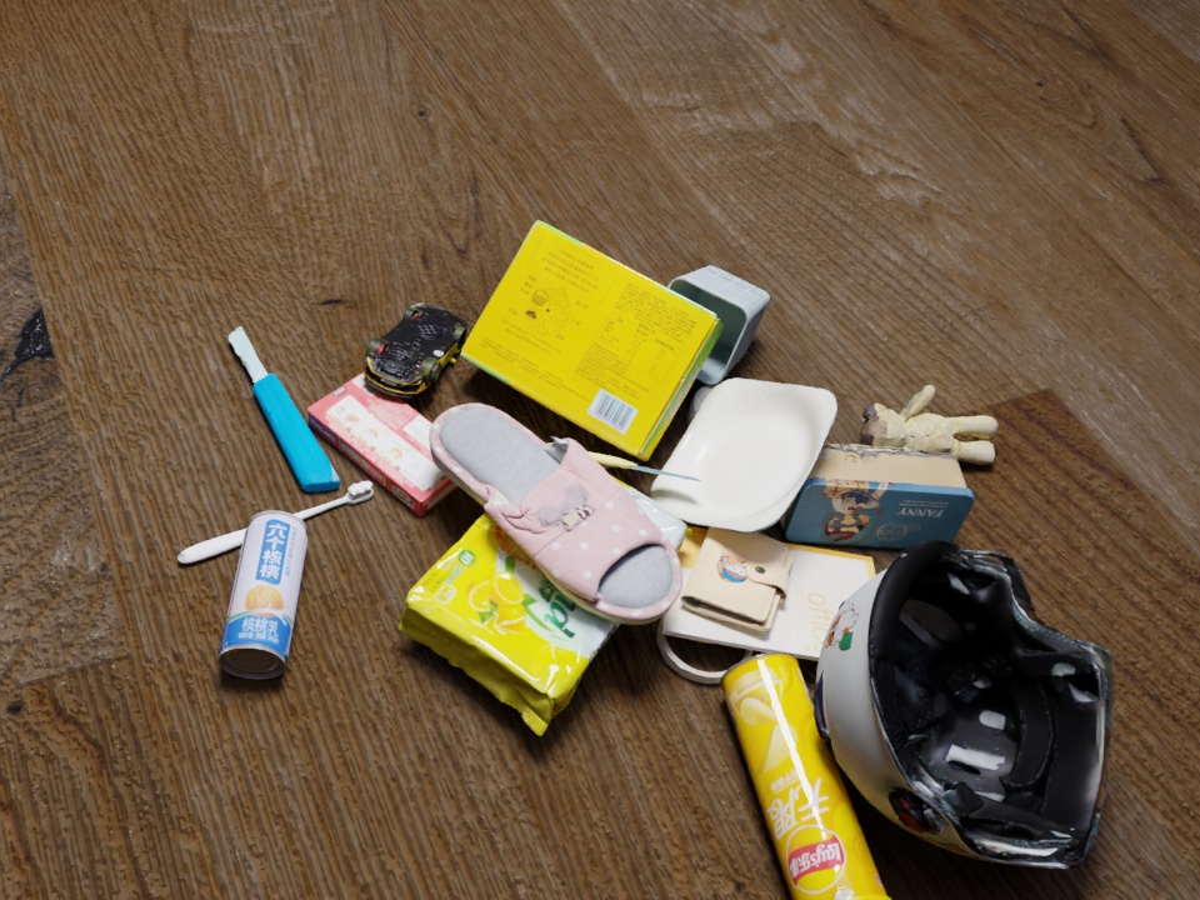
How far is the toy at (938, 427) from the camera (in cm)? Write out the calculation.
Endpoints: (866, 407), (997, 432)
Real span ≈ 13.8 cm
Apparent span = √((997 - 866)² + (432 - 407)²) = 133 px
Focal length ≈ 1150 px
Distance from the camera = focal length × real span / apparent span = 1150 × 13.8 / 133 = 119.3 cm
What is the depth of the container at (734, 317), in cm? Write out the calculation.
Endpoints: (691, 271), (724, 379)
Real span ≈ 11.8 cm
Apparent span = √((724 - 691)² + (379 - 271)²) = 113 px
Distance from the camera = focal length × real span / apparent span = 1150 × 11.8 / 113 = 120.1 cm
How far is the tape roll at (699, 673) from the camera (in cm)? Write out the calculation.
Endpoints: (657, 624), (753, 655)
Real span ≈ 8.9 cm
Apparent span = √((753 - 657)² + (655 - 624)²) = 101 px
Distance from the camera = focal length × real span / apparent span = 1150 × 8.9 / 101 = 101.3 cm
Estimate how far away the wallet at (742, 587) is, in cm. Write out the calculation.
Endpoints: (694, 562), (785, 592)
Real span ≈ 8.6 cm
Apparent span = √((785 - 694)² + (592 - 562)²) = 96 px
Distance from the camera = focal length × real span / apparent span = 1150 × 8.6 / 96 = 103.0 cm
